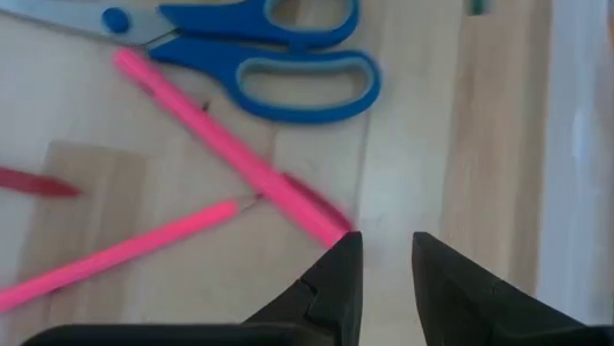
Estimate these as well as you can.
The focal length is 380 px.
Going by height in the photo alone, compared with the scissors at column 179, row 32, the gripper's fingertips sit lower.
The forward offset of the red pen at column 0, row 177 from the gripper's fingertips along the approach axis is 0.039 m.
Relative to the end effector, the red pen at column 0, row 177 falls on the left.
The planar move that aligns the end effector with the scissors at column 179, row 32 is 0.087 m to the left and 0.059 m up.
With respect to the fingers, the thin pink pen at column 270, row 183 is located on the left.
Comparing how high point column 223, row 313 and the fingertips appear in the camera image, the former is lower.
